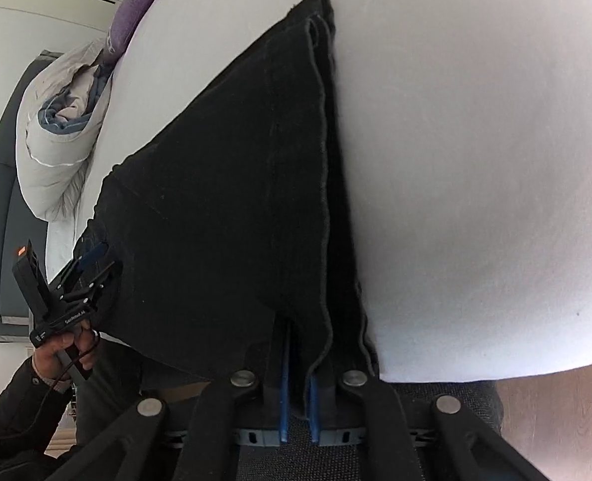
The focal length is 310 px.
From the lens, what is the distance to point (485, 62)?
8.0cm

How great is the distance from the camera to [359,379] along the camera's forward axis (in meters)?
0.079

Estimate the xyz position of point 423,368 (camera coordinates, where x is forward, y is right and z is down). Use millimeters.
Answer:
(102, 48, 49)

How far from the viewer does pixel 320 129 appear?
0.384 feet

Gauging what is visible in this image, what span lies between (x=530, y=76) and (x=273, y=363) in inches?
5.01

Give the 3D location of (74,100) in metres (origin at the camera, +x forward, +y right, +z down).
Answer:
(0.786, -0.782, -0.493)

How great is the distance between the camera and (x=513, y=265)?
0.078 metres

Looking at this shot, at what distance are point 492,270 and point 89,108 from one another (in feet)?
3.861

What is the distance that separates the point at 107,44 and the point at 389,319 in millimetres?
1403

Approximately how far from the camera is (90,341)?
323mm

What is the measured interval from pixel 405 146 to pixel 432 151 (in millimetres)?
11

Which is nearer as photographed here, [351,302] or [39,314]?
[351,302]

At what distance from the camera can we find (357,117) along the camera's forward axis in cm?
12.0

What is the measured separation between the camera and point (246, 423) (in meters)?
0.067

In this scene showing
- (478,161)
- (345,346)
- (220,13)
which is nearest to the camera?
(478,161)

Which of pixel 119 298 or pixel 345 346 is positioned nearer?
pixel 345 346

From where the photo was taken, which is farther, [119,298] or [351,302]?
[119,298]

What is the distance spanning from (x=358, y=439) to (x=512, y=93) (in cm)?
11.4

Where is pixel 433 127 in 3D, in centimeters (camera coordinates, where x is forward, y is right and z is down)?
(9.7, 5.0, -4.1)

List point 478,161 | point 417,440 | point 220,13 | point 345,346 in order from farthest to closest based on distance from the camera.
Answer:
1. point 220,13
2. point 345,346
3. point 478,161
4. point 417,440

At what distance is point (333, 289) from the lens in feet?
0.395

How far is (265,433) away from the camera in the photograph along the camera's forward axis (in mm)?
66

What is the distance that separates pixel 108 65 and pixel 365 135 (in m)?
1.449
